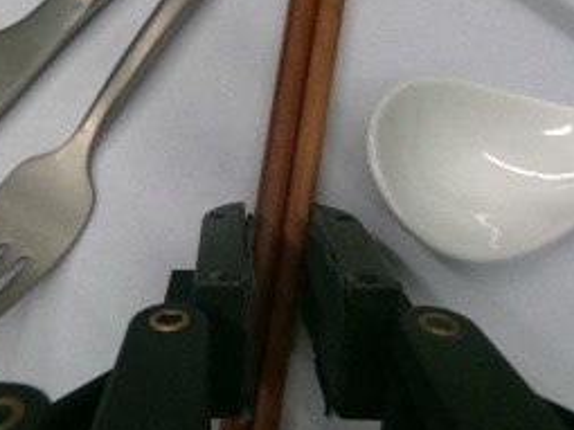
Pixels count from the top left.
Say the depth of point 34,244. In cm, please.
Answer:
10.5 cm
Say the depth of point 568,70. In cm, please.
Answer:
13.9 cm
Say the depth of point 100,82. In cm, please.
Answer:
11.8 cm
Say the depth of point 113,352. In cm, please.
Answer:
10.3 cm
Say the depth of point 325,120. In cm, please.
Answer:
11.9 cm
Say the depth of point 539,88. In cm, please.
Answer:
13.7 cm
